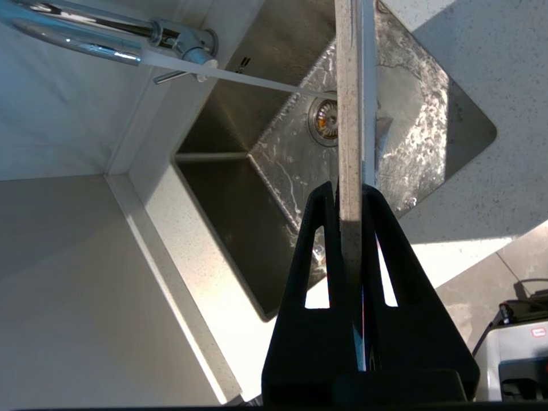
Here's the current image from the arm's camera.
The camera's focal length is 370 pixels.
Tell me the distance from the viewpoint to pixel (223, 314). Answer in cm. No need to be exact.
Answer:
75 centimetres
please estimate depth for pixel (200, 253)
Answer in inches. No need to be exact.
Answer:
32 inches
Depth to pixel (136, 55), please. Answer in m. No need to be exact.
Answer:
0.40 metres
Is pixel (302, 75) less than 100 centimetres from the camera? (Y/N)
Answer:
Y
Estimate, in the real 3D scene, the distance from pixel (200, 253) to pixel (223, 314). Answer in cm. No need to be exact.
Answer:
14 centimetres
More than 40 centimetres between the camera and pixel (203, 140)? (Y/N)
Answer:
Y
